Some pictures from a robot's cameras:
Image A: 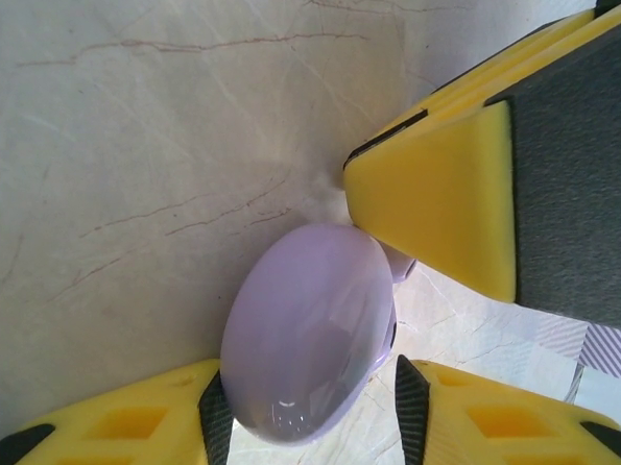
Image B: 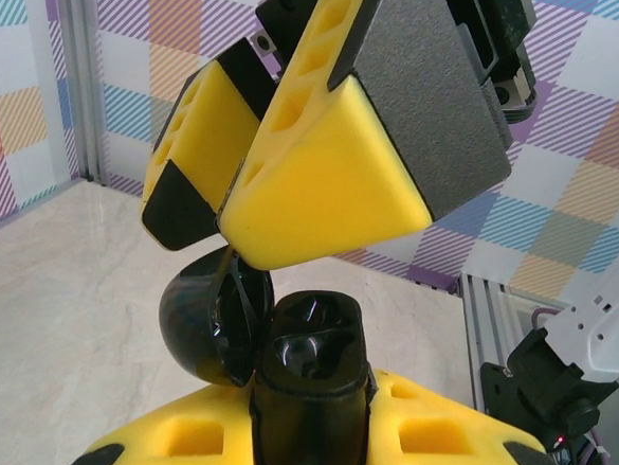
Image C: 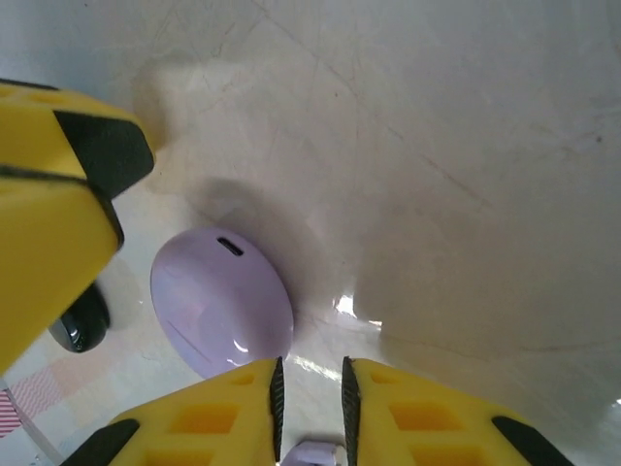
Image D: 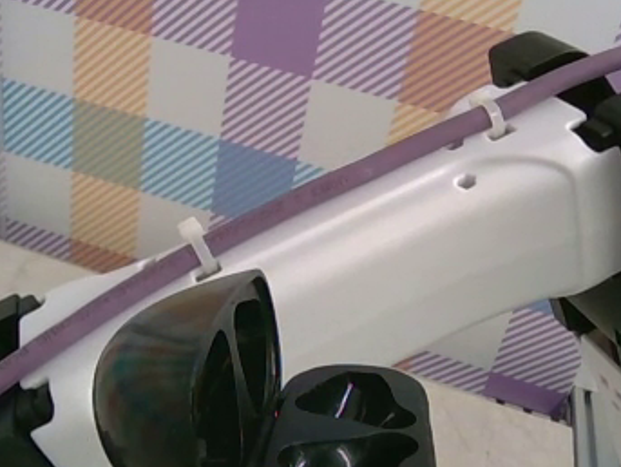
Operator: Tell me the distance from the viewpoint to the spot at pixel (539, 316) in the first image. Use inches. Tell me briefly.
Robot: Around 12 inches.
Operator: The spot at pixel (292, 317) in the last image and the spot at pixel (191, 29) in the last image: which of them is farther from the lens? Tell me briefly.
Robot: The spot at pixel (191, 29) in the last image is deeper.
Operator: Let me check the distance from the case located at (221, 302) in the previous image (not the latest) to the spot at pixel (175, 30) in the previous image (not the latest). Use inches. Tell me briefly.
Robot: 3 inches or so.
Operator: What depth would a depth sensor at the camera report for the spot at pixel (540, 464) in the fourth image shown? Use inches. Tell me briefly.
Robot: Somewhere near 25 inches.
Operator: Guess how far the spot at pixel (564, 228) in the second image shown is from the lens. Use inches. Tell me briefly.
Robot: Roughly 27 inches from the viewpoint.
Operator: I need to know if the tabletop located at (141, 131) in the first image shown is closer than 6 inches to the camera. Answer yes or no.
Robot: Yes
